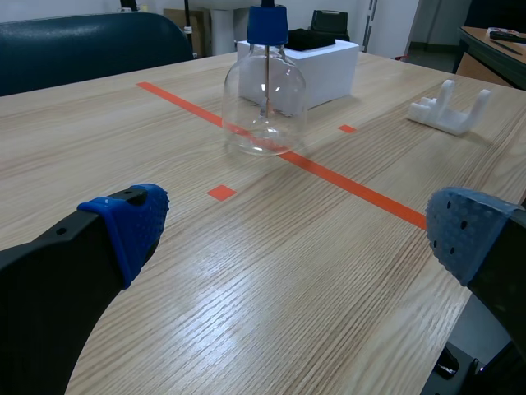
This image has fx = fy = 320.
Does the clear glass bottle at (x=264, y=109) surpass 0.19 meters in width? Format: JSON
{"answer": false}

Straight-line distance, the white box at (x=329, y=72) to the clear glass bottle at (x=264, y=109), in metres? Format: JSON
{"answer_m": 0.207}

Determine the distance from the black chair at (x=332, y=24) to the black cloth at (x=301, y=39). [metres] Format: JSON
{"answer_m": 2.431}

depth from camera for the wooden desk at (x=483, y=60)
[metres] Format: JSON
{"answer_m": 1.121}

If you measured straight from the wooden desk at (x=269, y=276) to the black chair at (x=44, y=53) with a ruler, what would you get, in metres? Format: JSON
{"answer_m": 0.583}

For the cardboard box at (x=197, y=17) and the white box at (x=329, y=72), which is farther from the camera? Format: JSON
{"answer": "cardboard box"}

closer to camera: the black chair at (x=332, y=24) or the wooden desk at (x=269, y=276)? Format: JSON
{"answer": "wooden desk"}

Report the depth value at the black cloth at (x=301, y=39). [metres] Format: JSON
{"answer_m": 0.480}

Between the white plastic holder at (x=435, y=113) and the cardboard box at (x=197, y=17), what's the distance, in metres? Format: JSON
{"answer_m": 2.527}

